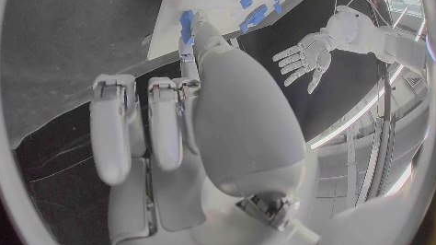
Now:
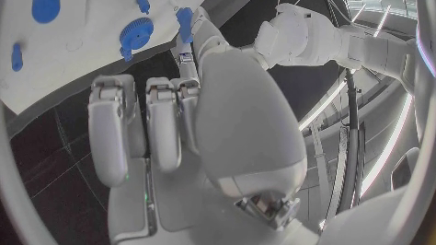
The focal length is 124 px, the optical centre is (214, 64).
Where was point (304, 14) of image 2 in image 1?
[354, 13]
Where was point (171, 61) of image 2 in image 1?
hidden
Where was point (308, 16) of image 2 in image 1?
[357, 15]
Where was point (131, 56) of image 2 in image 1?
[248, 29]
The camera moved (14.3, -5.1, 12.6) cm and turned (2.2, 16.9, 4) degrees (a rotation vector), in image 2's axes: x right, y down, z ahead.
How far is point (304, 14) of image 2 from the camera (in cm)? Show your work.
Match in image 1: (354, 13)
Lens distortion: too large to triangulate
Depth ≈ 22.3 cm
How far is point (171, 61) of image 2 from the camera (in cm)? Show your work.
Match in image 1: hidden, so can't triangulate
Depth ≈ 83.8 cm
